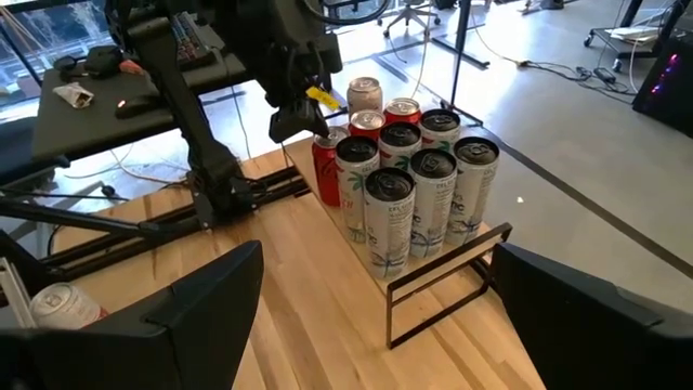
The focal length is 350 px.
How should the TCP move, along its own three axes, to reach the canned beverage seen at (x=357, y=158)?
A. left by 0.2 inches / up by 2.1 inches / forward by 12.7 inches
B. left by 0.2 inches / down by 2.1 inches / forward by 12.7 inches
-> B
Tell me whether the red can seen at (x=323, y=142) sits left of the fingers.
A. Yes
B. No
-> A
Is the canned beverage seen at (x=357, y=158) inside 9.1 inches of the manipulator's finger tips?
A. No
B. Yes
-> A
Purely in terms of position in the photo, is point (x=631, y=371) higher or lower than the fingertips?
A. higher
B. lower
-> B
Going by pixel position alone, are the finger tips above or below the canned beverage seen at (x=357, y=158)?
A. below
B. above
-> A
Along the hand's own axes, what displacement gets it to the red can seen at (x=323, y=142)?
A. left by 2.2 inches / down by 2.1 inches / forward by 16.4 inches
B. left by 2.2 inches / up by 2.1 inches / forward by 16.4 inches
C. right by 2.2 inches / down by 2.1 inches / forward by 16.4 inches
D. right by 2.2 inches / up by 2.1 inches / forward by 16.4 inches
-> A
